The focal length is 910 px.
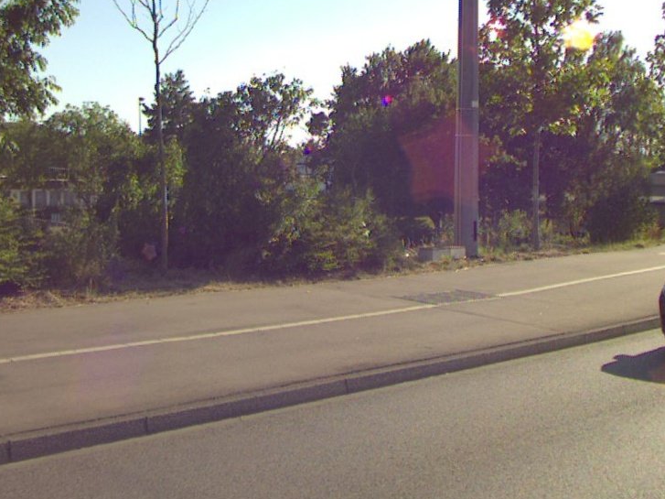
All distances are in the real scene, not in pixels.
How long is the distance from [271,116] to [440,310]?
4.59 metres

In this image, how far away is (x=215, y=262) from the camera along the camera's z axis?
13.5m

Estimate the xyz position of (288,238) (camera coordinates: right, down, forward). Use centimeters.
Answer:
(-68, -16, 1367)

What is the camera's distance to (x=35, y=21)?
10.3 meters

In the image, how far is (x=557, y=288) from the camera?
543 inches

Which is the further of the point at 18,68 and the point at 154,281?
the point at 154,281

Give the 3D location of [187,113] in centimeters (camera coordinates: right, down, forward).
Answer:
(-221, -200, 1359)

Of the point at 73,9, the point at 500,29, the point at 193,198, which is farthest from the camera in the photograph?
the point at 500,29

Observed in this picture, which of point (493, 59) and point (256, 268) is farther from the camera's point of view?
point (493, 59)

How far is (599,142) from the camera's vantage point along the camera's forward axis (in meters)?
72.0

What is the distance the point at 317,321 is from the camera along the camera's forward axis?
9.83 metres

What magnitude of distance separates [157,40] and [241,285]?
348 cm

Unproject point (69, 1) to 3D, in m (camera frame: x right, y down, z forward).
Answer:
(-3.13, -2.84, 10.37)

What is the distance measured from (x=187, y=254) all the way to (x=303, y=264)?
1.77 meters

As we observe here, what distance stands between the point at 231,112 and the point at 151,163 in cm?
334

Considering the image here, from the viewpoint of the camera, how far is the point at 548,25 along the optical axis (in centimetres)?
2149

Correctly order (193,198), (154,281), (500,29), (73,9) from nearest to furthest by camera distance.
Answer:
1. (73,9)
2. (154,281)
3. (193,198)
4. (500,29)

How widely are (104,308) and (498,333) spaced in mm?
4252

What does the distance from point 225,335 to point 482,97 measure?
1456 centimetres

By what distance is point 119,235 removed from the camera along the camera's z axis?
559 inches

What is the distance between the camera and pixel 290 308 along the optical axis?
1065cm

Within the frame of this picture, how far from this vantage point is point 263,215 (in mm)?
13318

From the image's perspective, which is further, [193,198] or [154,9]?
[193,198]
